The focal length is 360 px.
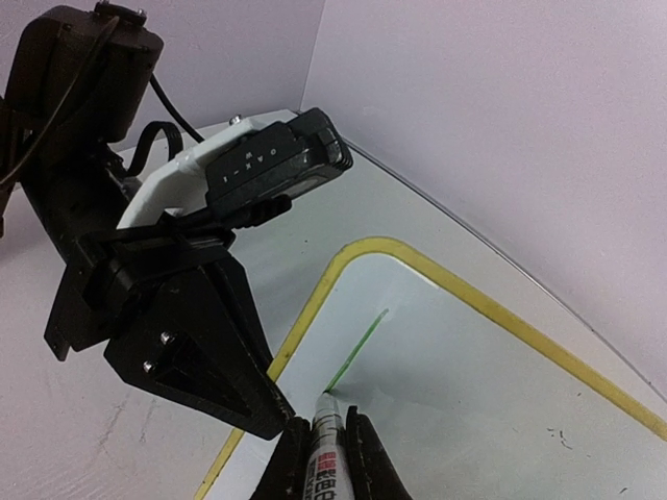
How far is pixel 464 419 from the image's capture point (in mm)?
119

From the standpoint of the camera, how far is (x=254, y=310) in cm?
16.4

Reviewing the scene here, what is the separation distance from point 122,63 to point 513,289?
489 mm

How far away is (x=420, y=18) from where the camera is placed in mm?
473

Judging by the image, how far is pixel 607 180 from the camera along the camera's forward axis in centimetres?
37.9

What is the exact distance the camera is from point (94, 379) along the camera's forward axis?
24.2cm

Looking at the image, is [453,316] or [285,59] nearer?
[453,316]

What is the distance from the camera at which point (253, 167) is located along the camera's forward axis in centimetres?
12.2

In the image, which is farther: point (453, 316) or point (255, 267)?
point (255, 267)

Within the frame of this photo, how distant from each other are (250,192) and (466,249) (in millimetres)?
423

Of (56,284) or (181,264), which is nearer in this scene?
(181,264)

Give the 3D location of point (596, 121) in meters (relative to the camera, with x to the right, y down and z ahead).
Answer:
(0.358, -0.173, 0.360)

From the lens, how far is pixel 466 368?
0.386 ft

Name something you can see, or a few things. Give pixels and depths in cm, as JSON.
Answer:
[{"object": "green marker", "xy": [325, 458], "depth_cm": 6.9}, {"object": "board", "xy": [490, 385], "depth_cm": 11.5}]

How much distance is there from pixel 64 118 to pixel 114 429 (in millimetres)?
223

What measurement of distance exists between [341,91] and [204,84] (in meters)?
0.26

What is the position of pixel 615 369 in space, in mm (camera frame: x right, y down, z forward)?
(411, 166, 377)

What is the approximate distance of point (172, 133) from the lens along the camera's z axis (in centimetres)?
14.0
